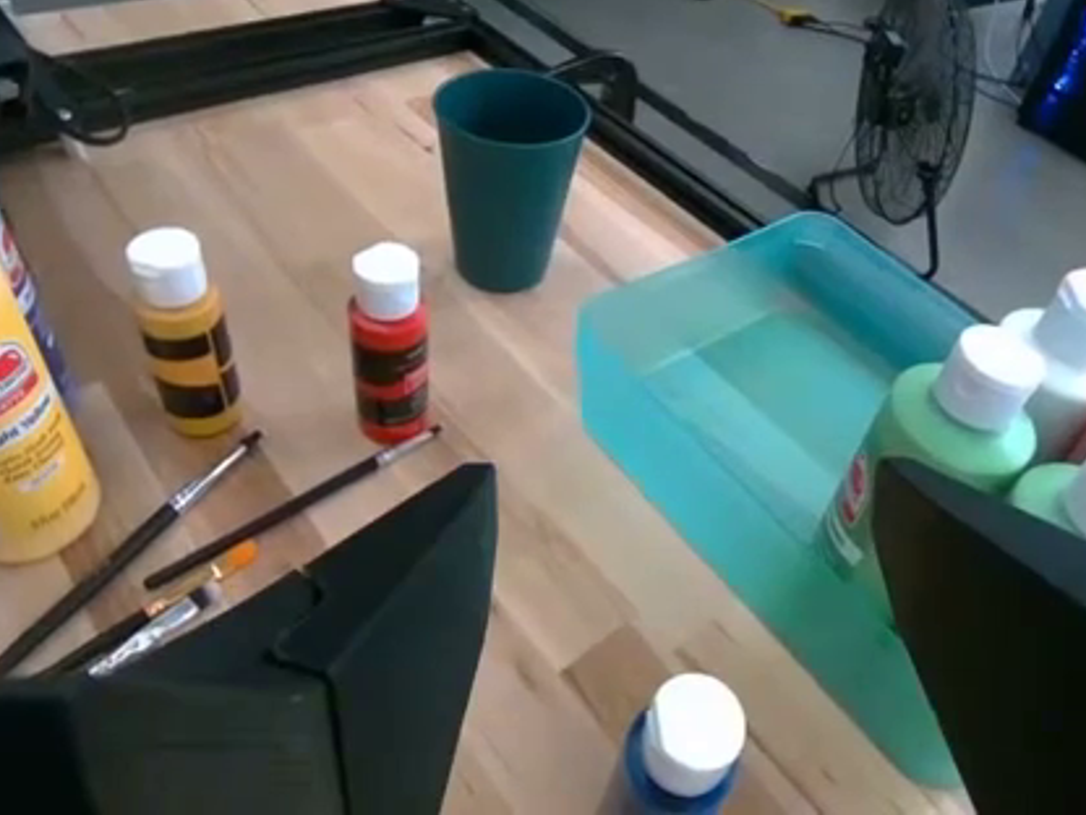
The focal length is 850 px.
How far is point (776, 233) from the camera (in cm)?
47.6
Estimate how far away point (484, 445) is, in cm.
41.4
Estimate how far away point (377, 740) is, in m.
0.066
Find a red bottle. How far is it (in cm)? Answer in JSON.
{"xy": [385, 306], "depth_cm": 35.1}
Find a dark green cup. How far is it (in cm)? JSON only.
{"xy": [512, 113], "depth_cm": 48.2}
